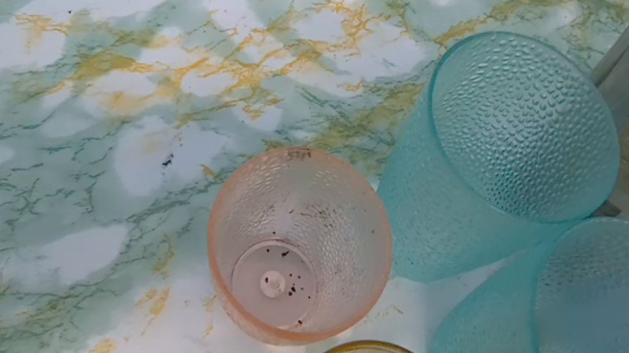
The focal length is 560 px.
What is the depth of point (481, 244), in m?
0.225
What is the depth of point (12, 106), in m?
0.294
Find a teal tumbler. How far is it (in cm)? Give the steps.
Position in the image: (502, 163)
Edges: (452, 48), (522, 249)
Apparent span = √((522 - 452)² + (249 - 48)²) = 213 px
True span ≈ 7.7 cm
Depth = focal length × true span / apparent span = 560 × 7.7 / 213 = 20.2 cm
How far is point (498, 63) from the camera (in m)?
0.225
